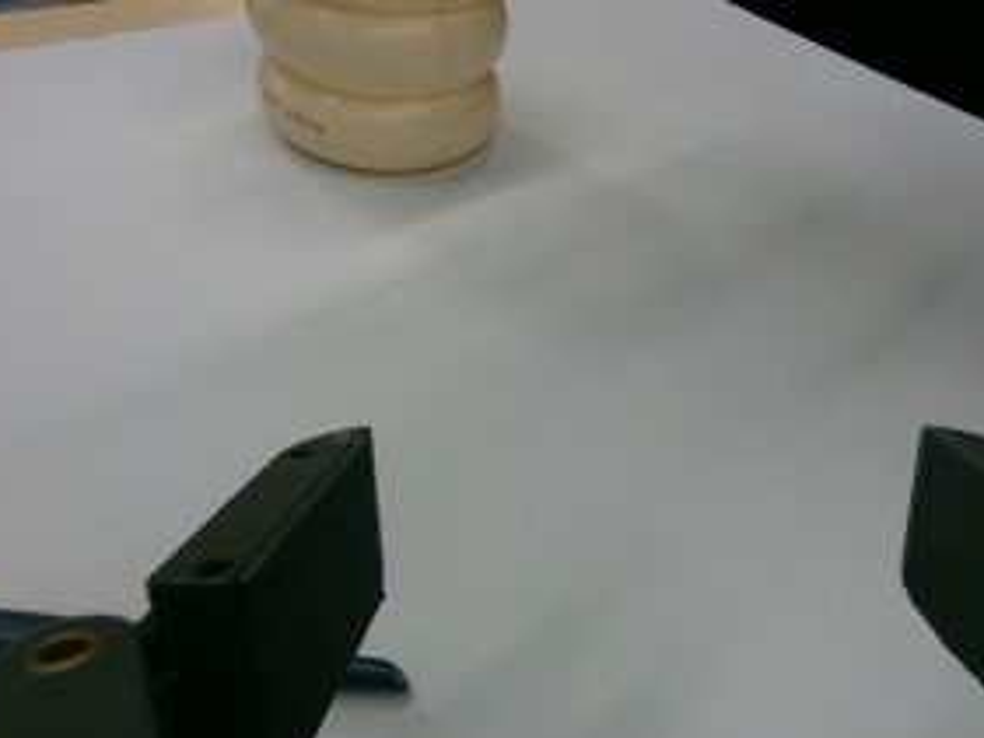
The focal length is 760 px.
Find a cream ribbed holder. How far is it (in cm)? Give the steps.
Position in the image: (376, 64)
Edge pixels: (260, 85), (495, 85)
Apparent span = 495 - 260 = 235 px
Real span ≈ 9.4 cm
Distance = focal length * real span / apparent span = 760 * 9.4 / 235 = 30.4 cm
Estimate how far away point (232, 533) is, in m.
0.07
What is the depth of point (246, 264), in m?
0.27
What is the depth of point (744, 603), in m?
0.20
